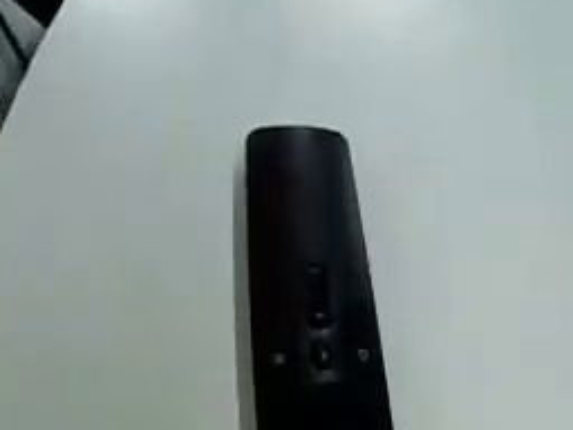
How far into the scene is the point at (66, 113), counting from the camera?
21.6 centimeters
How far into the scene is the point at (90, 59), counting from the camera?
23.9 centimeters
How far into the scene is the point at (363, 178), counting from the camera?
17.3 centimeters
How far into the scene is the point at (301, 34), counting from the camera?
22.6 centimeters
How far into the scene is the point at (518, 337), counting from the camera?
13.4 centimeters
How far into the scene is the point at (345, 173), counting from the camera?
16.0 centimeters
